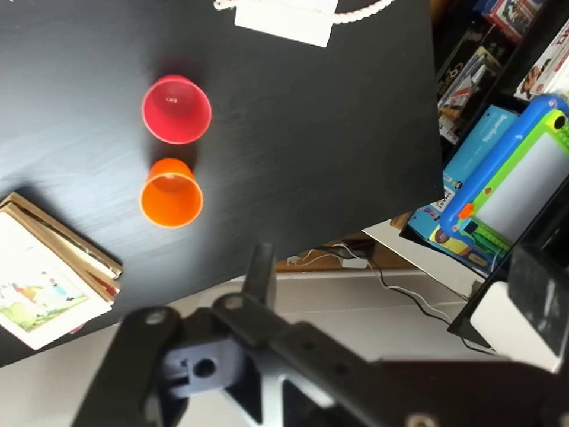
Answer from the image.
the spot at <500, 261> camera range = 820mm
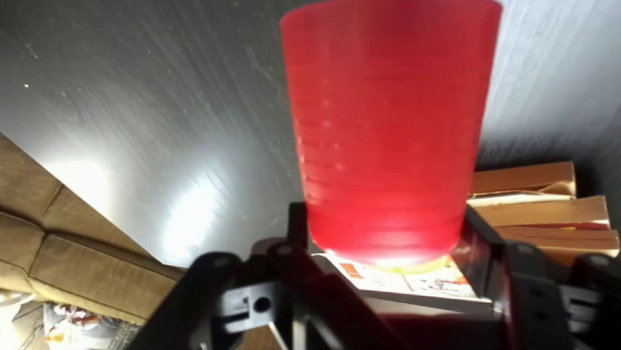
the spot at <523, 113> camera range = 222mm
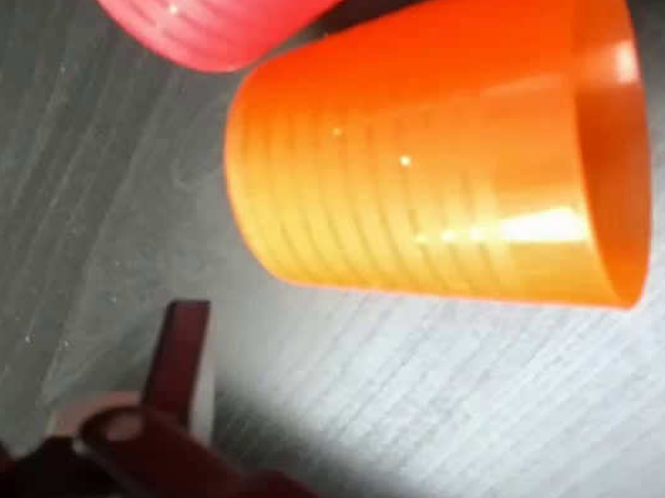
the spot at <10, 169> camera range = 298mm
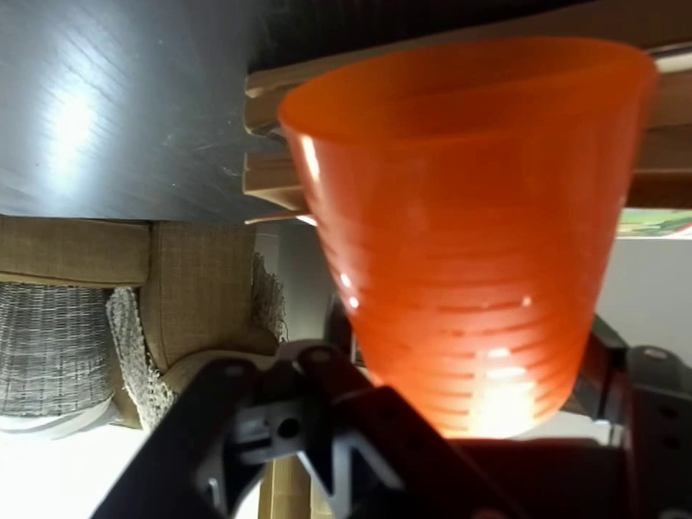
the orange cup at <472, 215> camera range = 92mm
